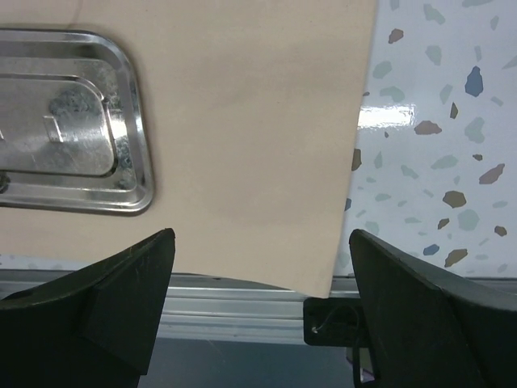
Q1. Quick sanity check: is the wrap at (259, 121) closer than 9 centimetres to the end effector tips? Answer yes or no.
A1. no

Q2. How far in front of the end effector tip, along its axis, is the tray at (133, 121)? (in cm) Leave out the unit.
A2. 14.3

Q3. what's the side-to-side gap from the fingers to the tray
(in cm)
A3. 11.2 left

